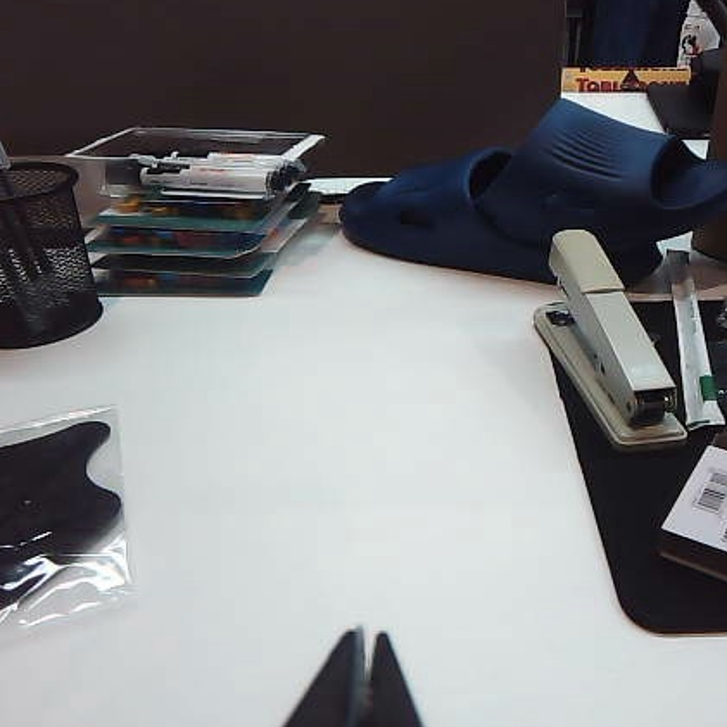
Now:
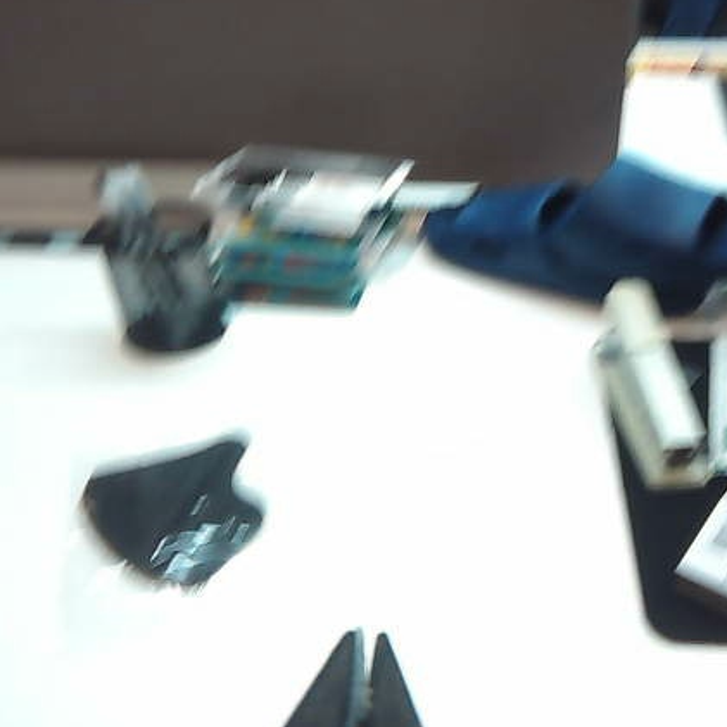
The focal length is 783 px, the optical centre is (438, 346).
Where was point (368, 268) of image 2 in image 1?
[276, 248]
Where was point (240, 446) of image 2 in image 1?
[105, 426]
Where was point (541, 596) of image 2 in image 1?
[489, 577]
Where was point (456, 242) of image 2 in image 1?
[379, 219]
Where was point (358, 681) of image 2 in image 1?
on the gripper
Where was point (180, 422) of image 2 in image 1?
[29, 409]
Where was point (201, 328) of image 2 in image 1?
[70, 314]
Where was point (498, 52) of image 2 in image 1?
[417, 18]
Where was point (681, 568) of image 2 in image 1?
[668, 525]
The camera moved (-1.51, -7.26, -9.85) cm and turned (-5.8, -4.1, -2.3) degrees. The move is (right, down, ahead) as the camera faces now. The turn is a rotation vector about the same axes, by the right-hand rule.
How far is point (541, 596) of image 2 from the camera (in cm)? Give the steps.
Match in image 1: (489, 577)
Lens distortion: small
With the camera's turn undone = (489, 577) rotated by (5.8, 4.1, 2.3) degrees = (536, 497)
Disparity in y = 497 - 596 = -99 px
Pixels from centre = 497 - 346 = 151 px
Depth = (focal length · move down - pixels from centre · move ahead) / disparity = (783 · (-7.26) - 151 · (-9.85)) / (-99) = (-5684.58 - (-1487.35)) / (-99) = -4197.23 / (-99) = 42.4 cm
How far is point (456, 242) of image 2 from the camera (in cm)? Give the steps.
Match in image 1: (379, 219)
Lens distortion: small
With the camera's turn undone = (379, 219) rotated by (5.8, 4.1, 2.3) degrees = (441, 135)
Disparity in y = 135 - 242 = -107 px
Pixels from centre = 135 - 346 = -211 px
Depth = (focal length · move down - pixels from centre · move ahead) / disparity = (783 · (-7.26) - (-211) · (-9.85)) / (-107) = (-5684.58 - 2078.35) / (-107) = -7762.93 / (-107) = 72.6 cm
